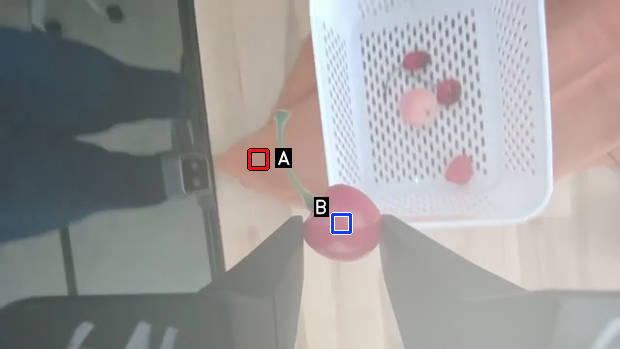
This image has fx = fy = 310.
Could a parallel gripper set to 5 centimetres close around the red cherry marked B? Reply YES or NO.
YES

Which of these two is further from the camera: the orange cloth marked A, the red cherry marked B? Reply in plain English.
The orange cloth is further away.

